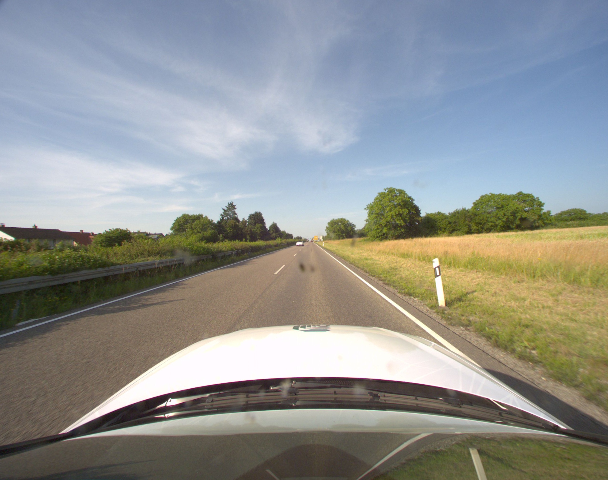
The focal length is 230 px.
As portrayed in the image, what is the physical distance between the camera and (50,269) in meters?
5.72

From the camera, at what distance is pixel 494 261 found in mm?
8891

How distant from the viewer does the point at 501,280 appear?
755 centimetres

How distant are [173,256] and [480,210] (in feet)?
221

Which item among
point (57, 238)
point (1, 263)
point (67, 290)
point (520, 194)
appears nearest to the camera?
point (1, 263)

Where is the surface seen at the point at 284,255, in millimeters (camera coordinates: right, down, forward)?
(-2449, 1708, 23347)

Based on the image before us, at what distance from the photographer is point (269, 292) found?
665cm

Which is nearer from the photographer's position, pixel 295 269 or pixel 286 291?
pixel 286 291

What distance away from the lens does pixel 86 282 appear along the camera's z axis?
6.68m

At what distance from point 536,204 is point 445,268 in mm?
68593

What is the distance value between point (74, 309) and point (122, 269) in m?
2.65

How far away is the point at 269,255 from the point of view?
23.6m

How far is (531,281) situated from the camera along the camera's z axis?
22.6 feet

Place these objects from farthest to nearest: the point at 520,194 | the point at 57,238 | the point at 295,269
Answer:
the point at 520,194 → the point at 57,238 → the point at 295,269

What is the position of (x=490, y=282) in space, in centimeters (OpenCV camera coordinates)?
(605, 145, 757)

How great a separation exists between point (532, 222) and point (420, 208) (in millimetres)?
29566

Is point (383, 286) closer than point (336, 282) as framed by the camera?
Yes

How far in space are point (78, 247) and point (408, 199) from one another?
167ft

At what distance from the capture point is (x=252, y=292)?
681 centimetres

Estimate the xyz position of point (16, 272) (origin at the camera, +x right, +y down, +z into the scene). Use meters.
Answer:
(-6.54, 0.75, 5.10)

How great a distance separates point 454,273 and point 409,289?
14.9 ft

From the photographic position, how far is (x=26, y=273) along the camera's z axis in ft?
17.3
